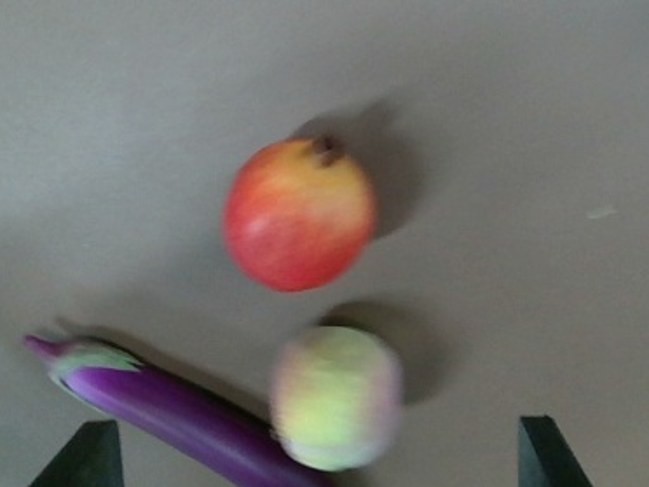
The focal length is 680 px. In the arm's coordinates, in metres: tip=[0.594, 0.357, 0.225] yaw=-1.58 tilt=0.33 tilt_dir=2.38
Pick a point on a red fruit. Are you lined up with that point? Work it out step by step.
Red fruit: at (300, 213)
Spot straight below the gripper: (434, 154)
Error right in the image ≈ -0.059 m
Error up in the image ≈ -0.017 m
Image right, in the arm's axes = (cos(yaw), sin(yaw)) = (cos(-1.58), sin(-1.58)) = (-0.009, -1.000)
Image up, in the arm's axes = (-sin(yaw), cos(yaw)) = (1.000, -0.009)
Move = error right × image right + error up × image up = -0.059 × (-0.009, -1.000) + (-0.017) × (1.000, -0.009) = (-0.016, 0.059) m
Target = tip + move = (0.594, 0.357) + (-0.016, 0.059) = (0.578, 0.416) m
Distance to move = √((-0.016)² + 0.059²) = 0.061 m
Lined up (within 0.02 m)? 0.061 ≥ 0.02, so no
